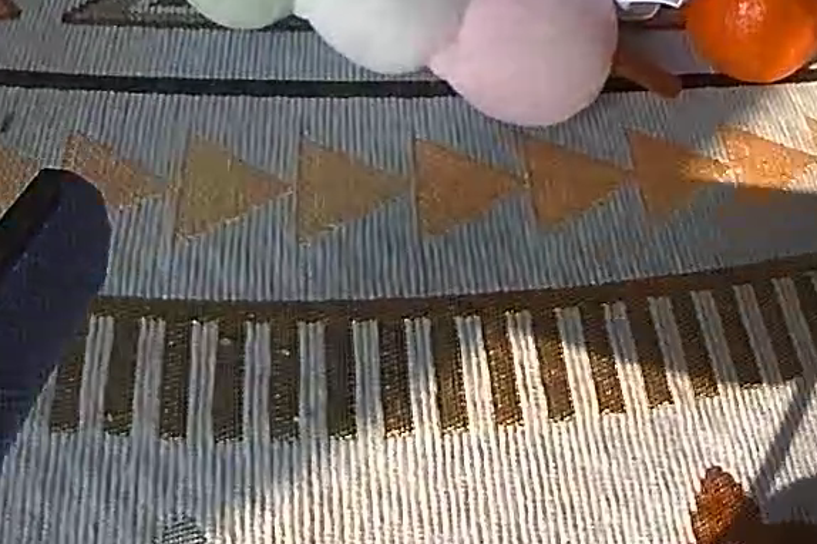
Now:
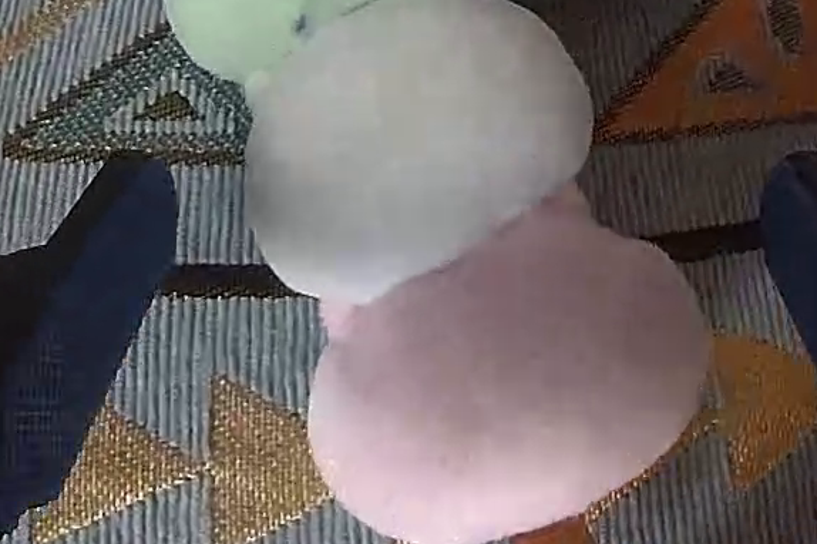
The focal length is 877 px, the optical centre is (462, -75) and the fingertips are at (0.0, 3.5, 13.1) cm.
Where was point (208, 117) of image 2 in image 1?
[196, 6]
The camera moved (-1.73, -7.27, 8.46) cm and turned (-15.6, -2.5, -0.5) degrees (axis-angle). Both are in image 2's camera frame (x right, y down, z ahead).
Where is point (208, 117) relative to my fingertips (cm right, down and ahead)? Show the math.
Same point in image 1: (196, 6)
Lens distortion: small
Without the rotation = (196, 6) rotated by (15.6, 2.5, 0.5) degrees = (235, -236)
Parallax in y = -236 − 117 = -353 px
Pixels from centre = -236 − (-75) = -161 px
Depth = (focal length × move down − pixels from centre × move ahead) / parallax = (877 × (-7.27) − (-161) × 8.46) / (-353) = (-6375.79 − (-1362.06)) / (-353) = -5013.73 / (-353) = 14.2 cm
Right of the camera ≈ -4.3 cm
Down from the camera ≈ 3.3 cm
Offset = (right, down, depth) − fingertips = (-4.3, 3.3, 14.2) − (0.0, 3.5, 13.1) = (-4.3, -0.2, 1.1) cm
Between the fingers? maybe
